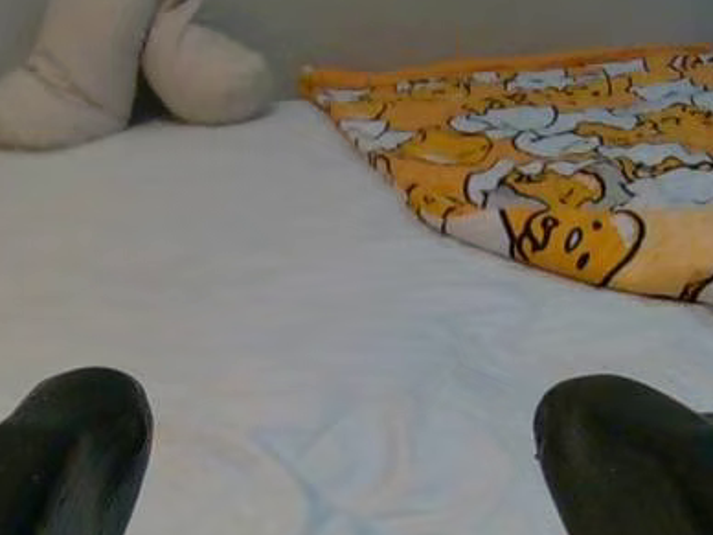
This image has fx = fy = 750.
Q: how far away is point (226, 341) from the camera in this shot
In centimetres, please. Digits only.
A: 57.6
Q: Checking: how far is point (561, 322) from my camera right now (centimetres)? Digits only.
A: 58.2
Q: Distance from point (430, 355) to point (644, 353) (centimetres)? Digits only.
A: 14.5
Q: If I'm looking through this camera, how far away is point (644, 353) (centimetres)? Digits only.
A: 53.7
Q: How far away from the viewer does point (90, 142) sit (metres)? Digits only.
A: 1.114
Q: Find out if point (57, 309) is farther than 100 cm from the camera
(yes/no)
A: no
